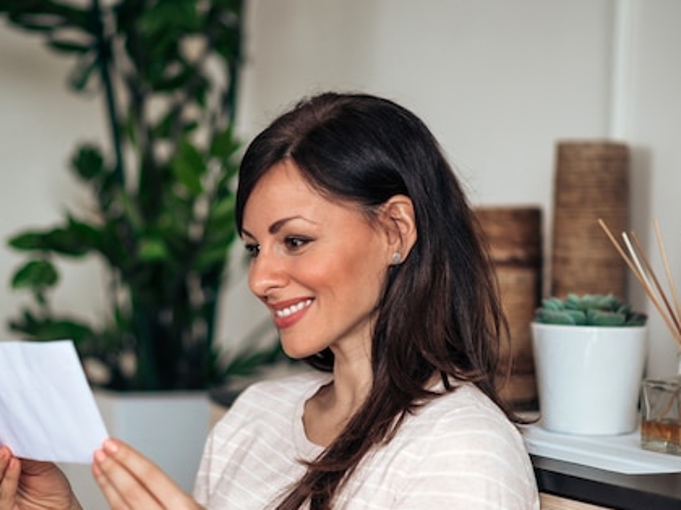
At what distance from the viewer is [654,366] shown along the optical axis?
214 centimetres

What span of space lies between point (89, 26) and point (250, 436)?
1560mm

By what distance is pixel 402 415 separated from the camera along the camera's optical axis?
1541mm

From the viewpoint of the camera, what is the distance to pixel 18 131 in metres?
3.60

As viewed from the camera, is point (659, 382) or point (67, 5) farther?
point (67, 5)

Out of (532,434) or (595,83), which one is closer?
(532,434)

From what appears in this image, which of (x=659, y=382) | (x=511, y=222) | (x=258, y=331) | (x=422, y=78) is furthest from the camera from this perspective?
(x=258, y=331)

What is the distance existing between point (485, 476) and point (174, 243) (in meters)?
1.65

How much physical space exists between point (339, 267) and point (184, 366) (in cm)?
160

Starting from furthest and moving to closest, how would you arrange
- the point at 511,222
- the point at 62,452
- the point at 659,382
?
the point at 511,222
the point at 659,382
the point at 62,452

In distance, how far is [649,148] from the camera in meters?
2.20

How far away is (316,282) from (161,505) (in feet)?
1.28

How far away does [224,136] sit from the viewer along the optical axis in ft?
9.63

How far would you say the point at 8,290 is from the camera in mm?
3577

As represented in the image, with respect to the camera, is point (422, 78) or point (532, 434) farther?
point (422, 78)

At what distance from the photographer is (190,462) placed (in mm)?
2991

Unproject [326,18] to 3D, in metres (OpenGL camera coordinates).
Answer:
(-0.04, 0.61, -3.37)

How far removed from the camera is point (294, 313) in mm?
1604

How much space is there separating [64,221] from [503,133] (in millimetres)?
1474

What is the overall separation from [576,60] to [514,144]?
0.23 metres

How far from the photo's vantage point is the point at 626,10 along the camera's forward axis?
2.25 meters

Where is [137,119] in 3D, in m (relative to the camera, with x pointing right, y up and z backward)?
(-0.50, 0.33, -3.17)

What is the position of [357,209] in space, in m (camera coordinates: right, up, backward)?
(0.02, 0.06, -1.60)
